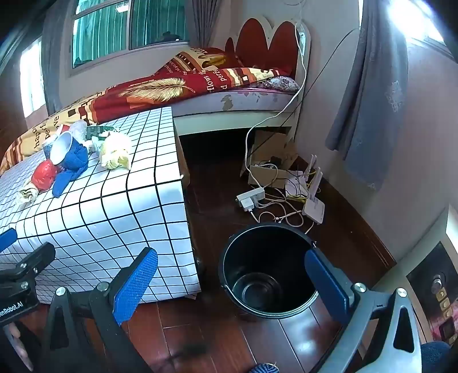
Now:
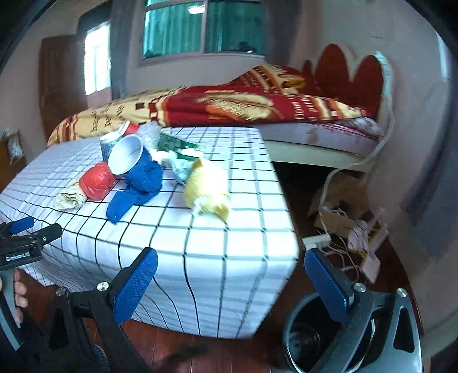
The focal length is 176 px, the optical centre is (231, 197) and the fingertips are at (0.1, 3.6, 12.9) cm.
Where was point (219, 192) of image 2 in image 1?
[121, 148]
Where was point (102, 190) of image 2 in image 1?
[48, 179]
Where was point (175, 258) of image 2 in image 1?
[95, 202]
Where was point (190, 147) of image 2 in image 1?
[107, 130]
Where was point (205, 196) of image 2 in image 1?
[110, 152]
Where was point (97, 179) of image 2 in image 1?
[43, 171]
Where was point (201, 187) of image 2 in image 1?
[107, 147]
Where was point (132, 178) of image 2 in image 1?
[67, 161]
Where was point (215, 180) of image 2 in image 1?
[118, 141]
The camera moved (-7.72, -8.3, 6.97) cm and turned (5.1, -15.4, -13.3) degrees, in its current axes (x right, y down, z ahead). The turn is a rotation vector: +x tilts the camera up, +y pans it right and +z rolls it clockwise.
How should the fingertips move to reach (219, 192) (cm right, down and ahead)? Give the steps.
In image 1: (121, 148)
Lens distortion: too large to triangulate
Estimated depth ~ 21.3 cm
Right of the camera = (x - centre x) * depth / focal length = (219 - 231) * 21.3 / 176 = -1.5 cm
Down from the camera = (y - centre y) * depth / focal length = (192 - 197) * 21.3 / 176 = -0.6 cm
Offset = (right, down, depth) - fingertips = (-1.5, -0.6, 21.3) - (0.1, 3.6, 12.9) = (-1.6, -4.2, 8.4) cm
Between the fingers? no
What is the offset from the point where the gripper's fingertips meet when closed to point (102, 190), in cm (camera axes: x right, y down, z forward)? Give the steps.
In image 1: (48, 179)
Lens distortion: too large to triangulate
Estimated depth ~ 24.4 cm
Right of the camera ~ -22.1 cm
Down from the camera ~ -1.3 cm
Offset = (right, down, depth) - fingertips = (-22.1, -1.3, 24.4) - (0.1, 3.6, 12.9) = (-22.2, -4.9, 11.5) cm
Between the fingers? no
